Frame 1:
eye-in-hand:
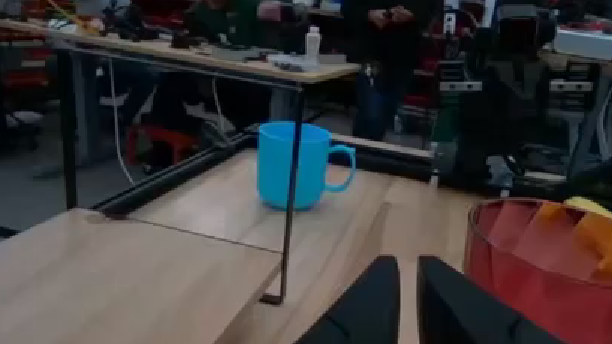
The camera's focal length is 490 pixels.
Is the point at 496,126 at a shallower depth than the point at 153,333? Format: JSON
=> {"value": false}
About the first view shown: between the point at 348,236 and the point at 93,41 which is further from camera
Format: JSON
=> {"value": "point at 93,41"}
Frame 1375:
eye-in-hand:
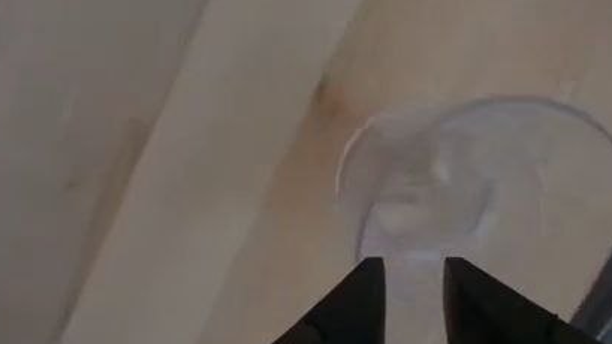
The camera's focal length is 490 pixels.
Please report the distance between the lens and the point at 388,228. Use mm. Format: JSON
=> {"value_mm": 198}
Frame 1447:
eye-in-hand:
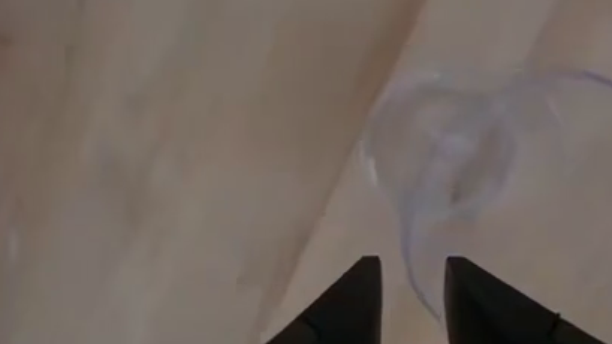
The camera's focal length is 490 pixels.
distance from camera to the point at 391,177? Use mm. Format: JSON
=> {"value_mm": 201}
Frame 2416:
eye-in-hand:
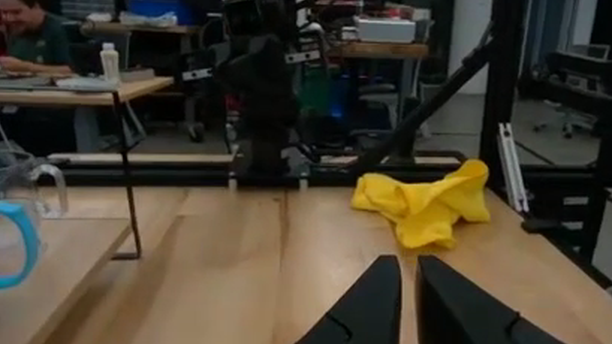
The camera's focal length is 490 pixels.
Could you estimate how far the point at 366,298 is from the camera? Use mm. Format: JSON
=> {"value_mm": 80}
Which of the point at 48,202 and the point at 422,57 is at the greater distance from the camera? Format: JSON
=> {"value": "point at 422,57"}
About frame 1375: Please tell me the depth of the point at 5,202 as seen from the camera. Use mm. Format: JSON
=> {"value_mm": 189}
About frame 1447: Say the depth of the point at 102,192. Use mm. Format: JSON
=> {"value_mm": 198}
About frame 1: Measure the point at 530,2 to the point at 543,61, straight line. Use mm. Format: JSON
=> {"value_mm": 89}
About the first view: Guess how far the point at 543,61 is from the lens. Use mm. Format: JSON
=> {"value_mm": 517}
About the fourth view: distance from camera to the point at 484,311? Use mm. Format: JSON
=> {"value_mm": 72}
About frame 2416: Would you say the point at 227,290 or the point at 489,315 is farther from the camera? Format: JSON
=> {"value": "point at 227,290"}
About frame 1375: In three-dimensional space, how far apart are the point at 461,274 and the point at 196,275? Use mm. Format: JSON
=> {"value_mm": 133}
